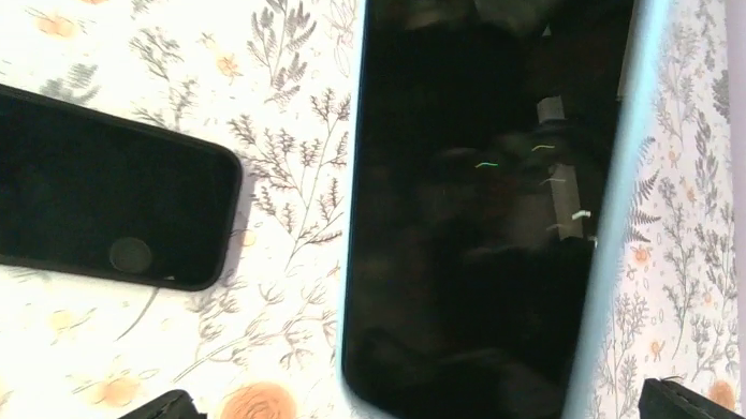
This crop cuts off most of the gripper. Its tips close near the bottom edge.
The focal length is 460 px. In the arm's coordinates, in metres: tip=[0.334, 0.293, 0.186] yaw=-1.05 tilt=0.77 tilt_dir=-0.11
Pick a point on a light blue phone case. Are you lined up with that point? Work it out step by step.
Light blue phone case: pixel (639, 57)
Going straight down, the gripper lands at: (267, 358)
Offset right in the image ≈ 0.028 m
Offset up in the image ≈ 0.069 m
Image right, in the arm's axes = (cos(yaw), sin(yaw)) = (cos(-1.05), sin(-1.05)) = (0.498, -0.867)
Image up, in the arm's axes = (-sin(yaw), cos(yaw)) = (0.867, 0.498)
Move = offset right * image right + offset up * image up = 0.028 * (0.498, -0.867) + 0.069 * (0.867, 0.498) = (0.074, 0.010) m
Goal = tip + move = (0.334, 0.293) + (0.074, 0.010) = (0.408, 0.303) m
Distance to move = sqrt(0.074^2 + 0.010^2) = 0.075 m
Lined up (within 0.02 m)? 0.075 >= 0.02, so no
